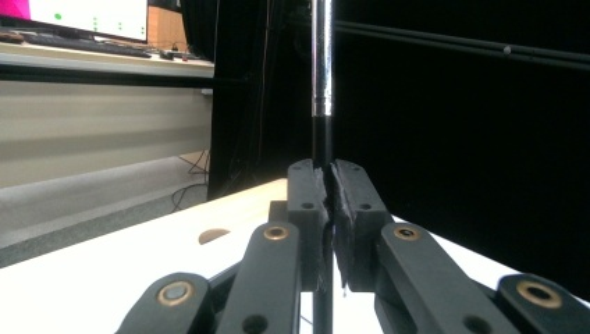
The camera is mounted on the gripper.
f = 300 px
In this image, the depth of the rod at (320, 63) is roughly 0.092 metres.
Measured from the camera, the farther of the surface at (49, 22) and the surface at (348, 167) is the surface at (49, 22).
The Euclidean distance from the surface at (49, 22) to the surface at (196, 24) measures 0.860 metres.
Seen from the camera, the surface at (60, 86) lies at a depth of 1.134 metres.
